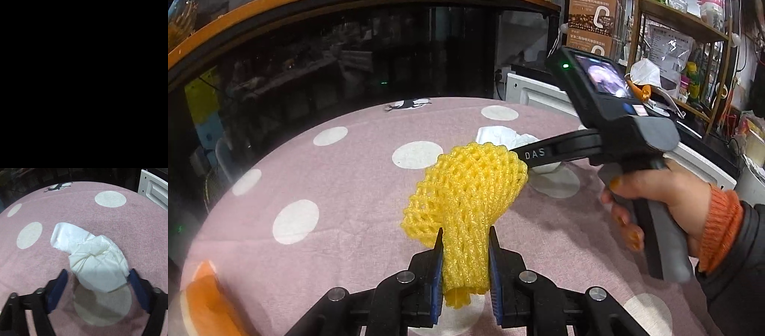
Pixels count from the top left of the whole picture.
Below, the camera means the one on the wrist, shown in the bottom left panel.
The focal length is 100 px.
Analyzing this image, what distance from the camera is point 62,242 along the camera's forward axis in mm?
141

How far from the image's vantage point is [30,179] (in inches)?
30.23

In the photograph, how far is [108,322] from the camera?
0.321 ft

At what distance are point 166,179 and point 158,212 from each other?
261mm

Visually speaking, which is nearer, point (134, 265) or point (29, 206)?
point (134, 265)

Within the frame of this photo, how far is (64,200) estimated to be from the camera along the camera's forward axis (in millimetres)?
230

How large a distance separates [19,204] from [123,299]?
40.4cm

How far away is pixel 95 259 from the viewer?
0.390ft

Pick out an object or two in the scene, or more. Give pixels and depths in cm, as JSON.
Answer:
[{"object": "crumpled white tissue", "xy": [92, 258], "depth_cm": 11.9}]

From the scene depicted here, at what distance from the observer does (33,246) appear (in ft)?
0.572

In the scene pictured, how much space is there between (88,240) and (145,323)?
131 mm

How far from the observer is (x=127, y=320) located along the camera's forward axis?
0.094 metres

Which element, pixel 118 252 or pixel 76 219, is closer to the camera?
pixel 118 252

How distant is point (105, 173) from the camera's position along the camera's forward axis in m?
0.829

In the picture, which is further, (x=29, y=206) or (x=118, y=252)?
(x=29, y=206)

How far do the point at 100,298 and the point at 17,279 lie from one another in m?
0.141

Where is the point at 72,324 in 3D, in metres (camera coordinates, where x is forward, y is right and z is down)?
(0.104, -0.019, 0.091)

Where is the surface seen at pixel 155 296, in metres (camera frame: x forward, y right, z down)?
(0.061, 0.055, 0.037)
